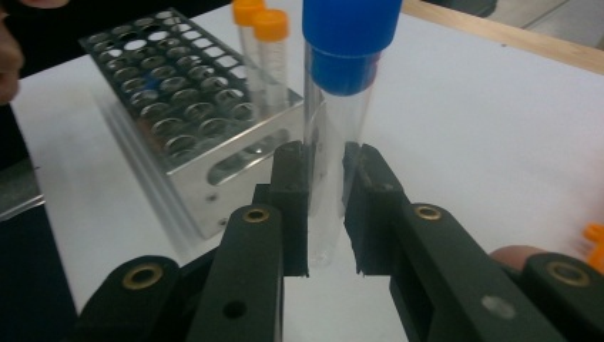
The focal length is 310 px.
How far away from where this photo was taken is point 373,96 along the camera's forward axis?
32.8cm

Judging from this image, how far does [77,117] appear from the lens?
1.135 ft

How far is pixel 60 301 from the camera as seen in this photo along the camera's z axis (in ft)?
0.739

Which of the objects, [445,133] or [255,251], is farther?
[445,133]

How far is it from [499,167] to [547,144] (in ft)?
0.178

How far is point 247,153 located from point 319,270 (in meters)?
0.093

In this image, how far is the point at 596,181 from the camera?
23.4 centimetres

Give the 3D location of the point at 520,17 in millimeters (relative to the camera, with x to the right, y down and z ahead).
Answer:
(1309, -914, 1836)

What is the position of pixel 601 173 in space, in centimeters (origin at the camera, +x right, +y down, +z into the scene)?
(23.2, 0.2, 23.9)

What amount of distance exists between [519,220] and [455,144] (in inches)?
3.21

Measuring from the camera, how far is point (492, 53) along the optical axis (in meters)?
0.366

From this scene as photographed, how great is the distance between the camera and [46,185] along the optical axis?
27.9 centimetres

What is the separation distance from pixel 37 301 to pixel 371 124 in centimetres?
30.8

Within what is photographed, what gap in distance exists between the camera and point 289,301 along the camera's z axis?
195 mm

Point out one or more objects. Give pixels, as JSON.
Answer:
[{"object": "clear blue-capped tube", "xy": [335, 128]}]

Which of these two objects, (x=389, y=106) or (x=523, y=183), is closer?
(x=523, y=183)

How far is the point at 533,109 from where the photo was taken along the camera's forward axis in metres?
0.295

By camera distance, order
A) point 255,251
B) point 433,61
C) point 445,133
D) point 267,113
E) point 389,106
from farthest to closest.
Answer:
point 433,61, point 389,106, point 445,133, point 267,113, point 255,251
